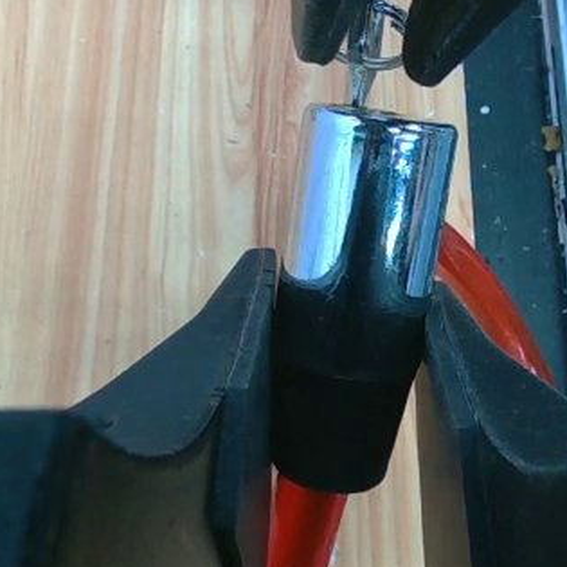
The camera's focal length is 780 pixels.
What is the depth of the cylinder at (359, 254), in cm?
11.7
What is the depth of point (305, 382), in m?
0.12
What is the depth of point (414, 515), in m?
0.21
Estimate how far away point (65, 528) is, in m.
0.04
